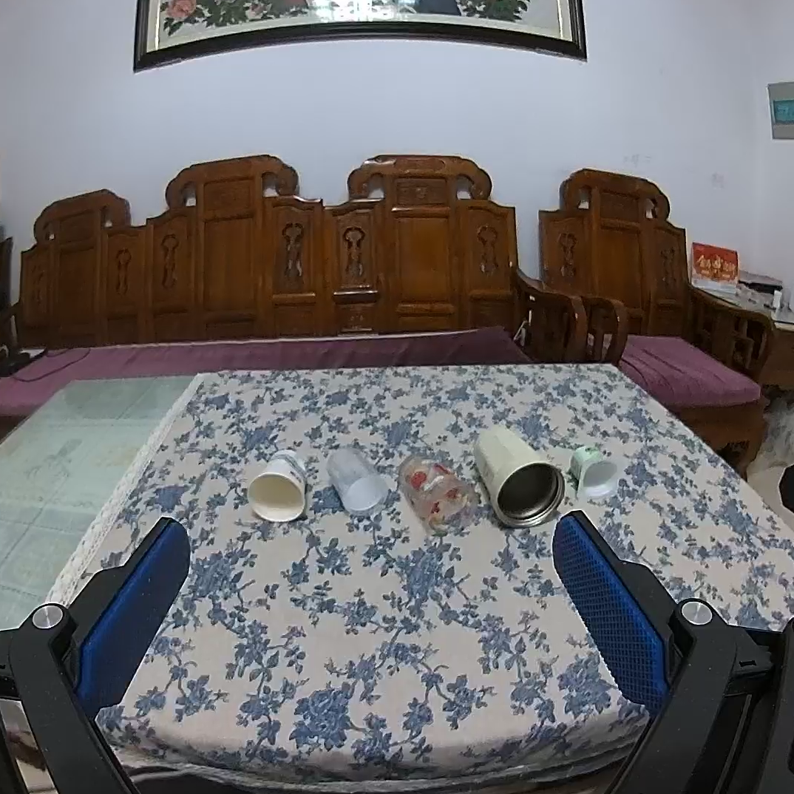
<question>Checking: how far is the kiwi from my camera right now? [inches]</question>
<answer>There isn't a kiwi in this view.</answer>
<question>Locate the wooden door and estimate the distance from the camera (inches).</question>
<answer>I can't find the wooden door in this picture.</answer>
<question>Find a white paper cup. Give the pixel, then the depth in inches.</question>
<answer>x=279, y=488, 21.0 inches</answer>
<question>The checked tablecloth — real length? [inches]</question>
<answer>The camera can't see the checked tablecloth from here.</answer>
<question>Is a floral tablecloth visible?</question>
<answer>Yes.</answer>
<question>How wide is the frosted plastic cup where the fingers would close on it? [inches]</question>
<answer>2.2 inches.</answer>
